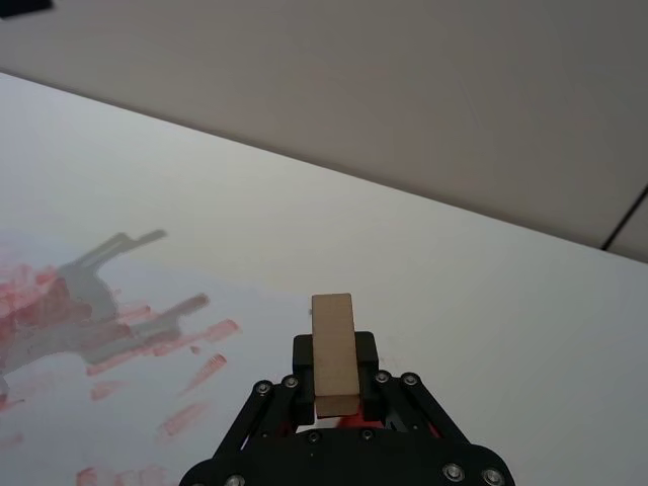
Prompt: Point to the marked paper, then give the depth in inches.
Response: <123, 324>, 10.6 in

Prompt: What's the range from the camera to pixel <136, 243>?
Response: ~12.4 in

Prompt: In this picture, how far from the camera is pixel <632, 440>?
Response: ~9.4 in

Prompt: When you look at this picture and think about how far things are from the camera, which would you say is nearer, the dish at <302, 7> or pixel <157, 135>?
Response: No dish in view

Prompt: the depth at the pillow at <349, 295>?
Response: Not in the image

